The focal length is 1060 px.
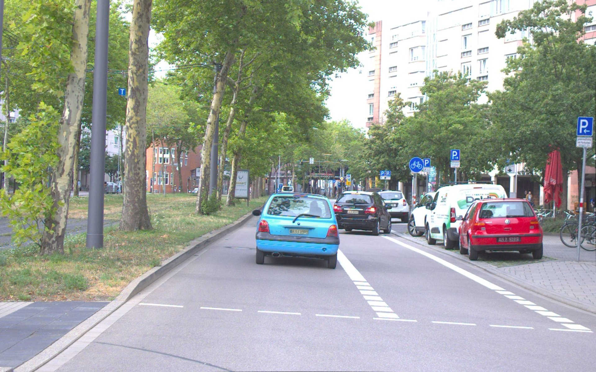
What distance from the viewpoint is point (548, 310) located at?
604 inches

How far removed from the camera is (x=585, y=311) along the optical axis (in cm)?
1563

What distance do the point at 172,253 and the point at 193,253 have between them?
68 centimetres

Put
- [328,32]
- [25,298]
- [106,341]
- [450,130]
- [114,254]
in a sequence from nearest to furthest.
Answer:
[106,341] → [25,298] → [114,254] → [328,32] → [450,130]

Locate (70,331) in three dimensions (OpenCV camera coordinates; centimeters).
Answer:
(-222, 147, 1050)

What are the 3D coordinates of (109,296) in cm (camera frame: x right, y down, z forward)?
(-235, 143, 1338)

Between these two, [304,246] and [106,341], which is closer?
[106,341]

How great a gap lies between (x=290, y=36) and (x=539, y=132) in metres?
11.9

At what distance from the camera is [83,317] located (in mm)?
11541

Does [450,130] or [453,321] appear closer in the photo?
[453,321]

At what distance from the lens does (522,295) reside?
1737cm

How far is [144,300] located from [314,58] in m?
32.2

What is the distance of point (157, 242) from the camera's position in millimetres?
22527

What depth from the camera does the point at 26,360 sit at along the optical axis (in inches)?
350

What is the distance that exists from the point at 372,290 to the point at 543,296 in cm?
302

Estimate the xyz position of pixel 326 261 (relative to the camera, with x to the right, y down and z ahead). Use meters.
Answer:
(0.58, 1.48, 20.04)

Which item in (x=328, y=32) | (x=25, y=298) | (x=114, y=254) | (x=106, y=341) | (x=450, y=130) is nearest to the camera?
(x=106, y=341)

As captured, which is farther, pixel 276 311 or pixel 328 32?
pixel 328 32

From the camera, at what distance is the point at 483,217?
2471 centimetres

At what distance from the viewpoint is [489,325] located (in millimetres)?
13095

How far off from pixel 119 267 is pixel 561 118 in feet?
87.0

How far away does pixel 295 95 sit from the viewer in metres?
74.1

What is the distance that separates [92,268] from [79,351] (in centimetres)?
575
